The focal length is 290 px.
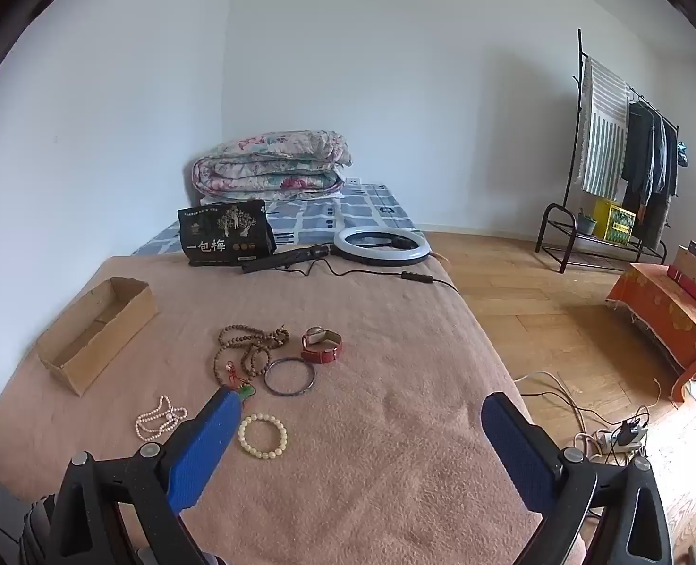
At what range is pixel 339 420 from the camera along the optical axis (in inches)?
12.51

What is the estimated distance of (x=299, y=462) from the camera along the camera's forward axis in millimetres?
266

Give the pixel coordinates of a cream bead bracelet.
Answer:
(262, 436)

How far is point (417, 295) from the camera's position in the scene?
1.868 ft

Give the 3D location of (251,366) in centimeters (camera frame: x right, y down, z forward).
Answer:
(-14.0, 11.9, 38.9)

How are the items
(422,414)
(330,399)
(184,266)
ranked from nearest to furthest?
(422,414)
(330,399)
(184,266)

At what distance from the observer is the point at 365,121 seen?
156.3cm

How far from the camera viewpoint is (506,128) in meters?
1.547

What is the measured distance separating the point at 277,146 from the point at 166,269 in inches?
30.63

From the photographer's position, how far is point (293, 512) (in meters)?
0.214

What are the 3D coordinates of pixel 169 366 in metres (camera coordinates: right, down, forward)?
(-0.279, 0.124, 0.376)

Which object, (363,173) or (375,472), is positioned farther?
(363,173)

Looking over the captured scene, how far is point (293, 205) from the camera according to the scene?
1220 mm

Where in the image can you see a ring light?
(380, 245)

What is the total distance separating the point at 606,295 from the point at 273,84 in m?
2.384

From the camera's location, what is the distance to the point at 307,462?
26.7cm

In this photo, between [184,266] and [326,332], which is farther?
[184,266]

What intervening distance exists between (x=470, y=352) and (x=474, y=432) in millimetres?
151

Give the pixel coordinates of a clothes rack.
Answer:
(626,156)

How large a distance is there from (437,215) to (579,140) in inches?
45.24

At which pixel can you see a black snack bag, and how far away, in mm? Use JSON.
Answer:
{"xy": [224, 240], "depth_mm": 647}

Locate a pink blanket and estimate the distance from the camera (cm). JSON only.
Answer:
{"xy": [380, 449], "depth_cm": 28.1}

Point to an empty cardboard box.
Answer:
(97, 329)
